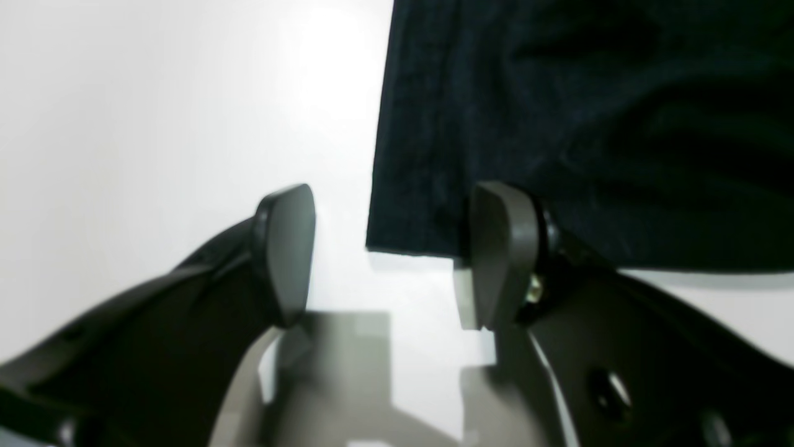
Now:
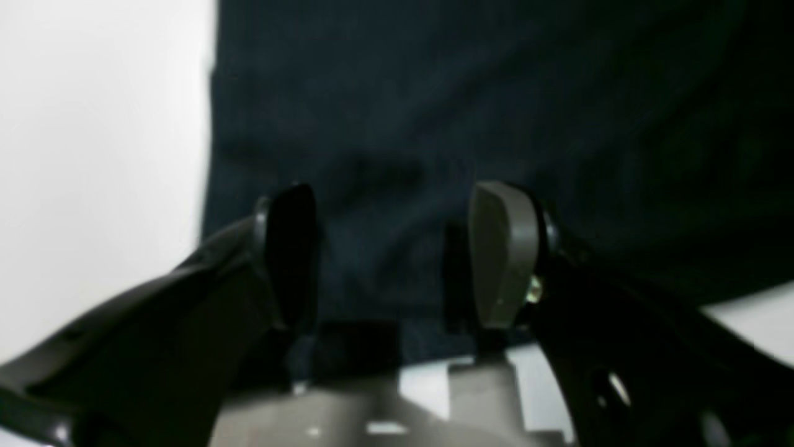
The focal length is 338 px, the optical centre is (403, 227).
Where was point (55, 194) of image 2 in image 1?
out of view
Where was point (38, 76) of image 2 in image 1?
out of view
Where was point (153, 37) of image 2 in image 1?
out of view
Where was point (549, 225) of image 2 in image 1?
on the gripper
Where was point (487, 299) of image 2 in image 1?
on the gripper
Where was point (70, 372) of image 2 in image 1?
on the gripper
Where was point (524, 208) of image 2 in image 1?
on the gripper
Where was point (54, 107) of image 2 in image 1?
out of view
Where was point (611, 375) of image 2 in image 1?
on the gripper
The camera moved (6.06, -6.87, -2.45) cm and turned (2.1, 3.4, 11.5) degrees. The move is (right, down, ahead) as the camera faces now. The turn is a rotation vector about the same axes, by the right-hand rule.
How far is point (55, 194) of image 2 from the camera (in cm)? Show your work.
Match in image 1: out of view, so can't triangulate
Depth ≈ 15.9 cm
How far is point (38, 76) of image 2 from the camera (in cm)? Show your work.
Match in image 1: out of view, so can't triangulate
Depth ≈ 17.3 cm
